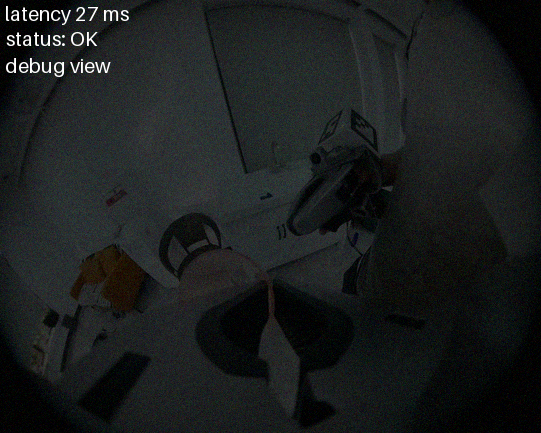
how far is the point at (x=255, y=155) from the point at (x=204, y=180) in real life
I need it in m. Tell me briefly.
Just about 0.475 m.

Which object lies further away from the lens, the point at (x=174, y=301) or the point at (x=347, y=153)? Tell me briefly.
The point at (x=174, y=301) sits farther back.

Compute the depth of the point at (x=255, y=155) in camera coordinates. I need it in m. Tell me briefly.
Roughly 1.009 m from the viewpoint.

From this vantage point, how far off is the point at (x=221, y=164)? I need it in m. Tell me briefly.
0.942 m.

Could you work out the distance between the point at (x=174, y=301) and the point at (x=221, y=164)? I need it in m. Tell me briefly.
roughly 1.463 m

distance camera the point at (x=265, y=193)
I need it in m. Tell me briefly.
I'd say 0.950 m.

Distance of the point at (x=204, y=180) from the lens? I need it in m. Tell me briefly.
Depth: 0.973 m.

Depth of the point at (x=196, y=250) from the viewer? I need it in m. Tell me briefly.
Looks like 1.074 m.

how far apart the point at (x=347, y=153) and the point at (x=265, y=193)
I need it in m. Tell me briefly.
It comes to 0.835 m.

